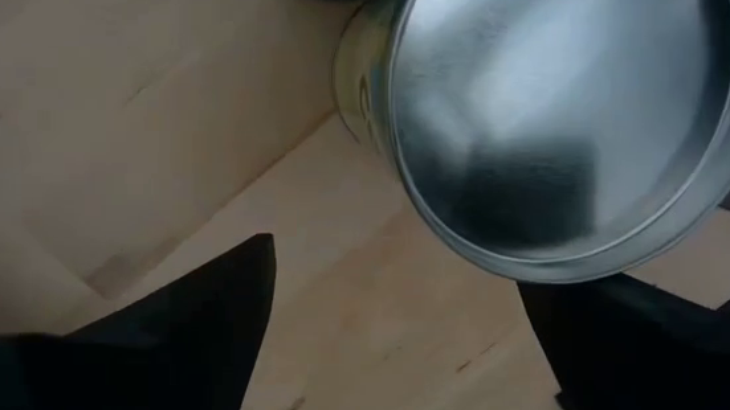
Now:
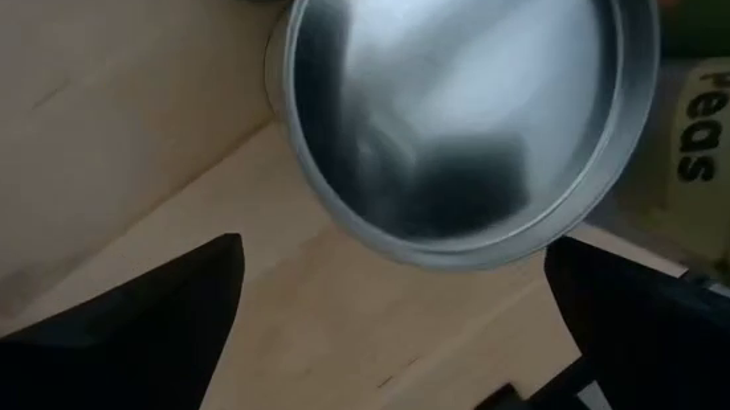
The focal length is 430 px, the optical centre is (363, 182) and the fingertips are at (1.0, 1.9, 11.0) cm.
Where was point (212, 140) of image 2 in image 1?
[285, 131]
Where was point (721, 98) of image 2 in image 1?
out of view
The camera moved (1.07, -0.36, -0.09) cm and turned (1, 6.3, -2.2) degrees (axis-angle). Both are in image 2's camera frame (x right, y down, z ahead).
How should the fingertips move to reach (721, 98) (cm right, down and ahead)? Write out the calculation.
Match in image 1: out of view, so can't triangulate
Depth ≈ 10.6 cm
Right of the camera = (x − centre x) × depth ÷ focal length = (721 − 363) × 10.6 ÷ 430 = 8.8 cm
Down from the camera = (y − centre y) × depth ÷ focal length = (98 − 182) × 10.6 ÷ 430 = -2.1 cm
From the fingertips = (right, down, depth) − fingertips = (8.8, -2.1, 10.6) − (1.0, 1.9, 11.0) = (7.8, -4.0, -0.4) cm
Between the fingers? no
